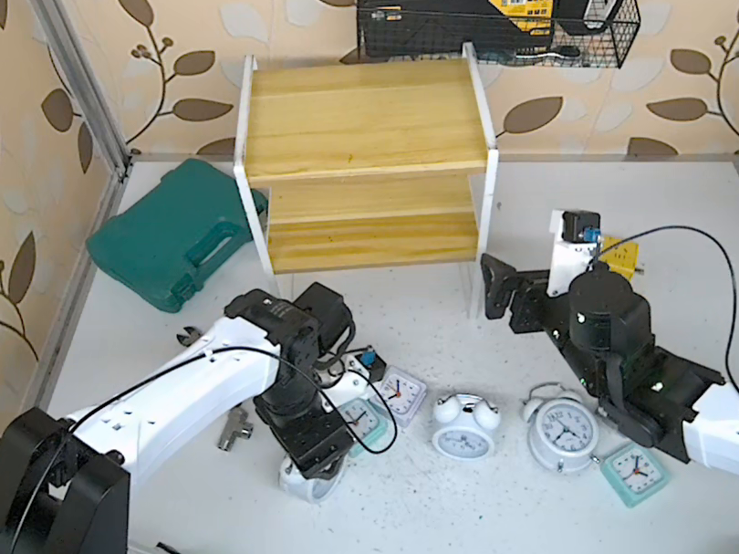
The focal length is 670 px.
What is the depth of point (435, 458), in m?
0.88
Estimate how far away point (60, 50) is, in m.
1.06
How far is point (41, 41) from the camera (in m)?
1.04
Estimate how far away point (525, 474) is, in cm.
87.5
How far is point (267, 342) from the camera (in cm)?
58.3
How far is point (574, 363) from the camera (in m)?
0.66
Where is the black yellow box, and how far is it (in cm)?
(428, 17), 84.6 cm
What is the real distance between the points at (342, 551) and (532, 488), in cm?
25.2
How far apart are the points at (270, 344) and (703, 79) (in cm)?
90.4
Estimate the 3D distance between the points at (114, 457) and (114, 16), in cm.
80.3
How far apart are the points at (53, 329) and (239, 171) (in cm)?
54.7
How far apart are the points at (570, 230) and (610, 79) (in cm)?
55.2
